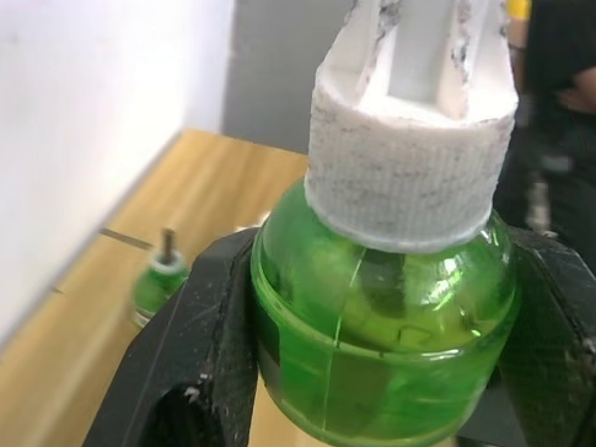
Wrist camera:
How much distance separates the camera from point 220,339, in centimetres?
6.3 centimetres.

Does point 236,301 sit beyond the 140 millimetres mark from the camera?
No.

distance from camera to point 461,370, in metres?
0.068 metres.

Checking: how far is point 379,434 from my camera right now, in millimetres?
74 millimetres.

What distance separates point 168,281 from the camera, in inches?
13.4 inches.

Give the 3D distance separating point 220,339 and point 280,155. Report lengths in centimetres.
50.8 centimetres.

